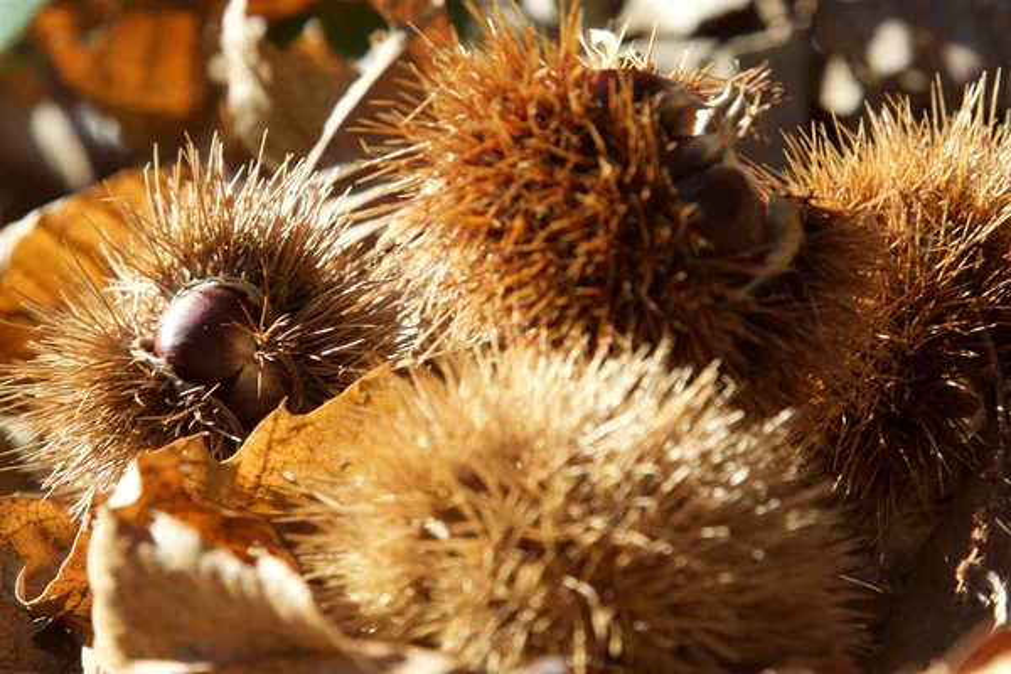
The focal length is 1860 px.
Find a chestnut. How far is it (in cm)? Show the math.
Position in the image: (221, 351)
Edge pixels: (177, 295), (272, 410)
Apparent size = √((272 - 177)² + (410 - 295)²) = 149 px
Real size ≈ 2.4 cm
Distance from the camera = focal length × real size / apparent size = 1860 × 2.4 / 149 = 30.0 cm
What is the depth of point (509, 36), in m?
0.275
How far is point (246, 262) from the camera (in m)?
0.313
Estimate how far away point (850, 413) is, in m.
0.299
